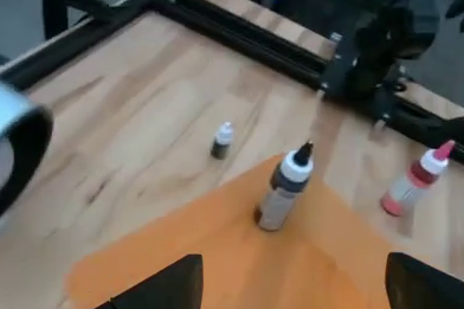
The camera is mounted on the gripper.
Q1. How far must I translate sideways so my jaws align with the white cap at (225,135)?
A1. Left by 2 inches

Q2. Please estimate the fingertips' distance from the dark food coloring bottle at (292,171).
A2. About 10 inches

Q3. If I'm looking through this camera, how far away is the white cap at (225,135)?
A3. About 17 inches

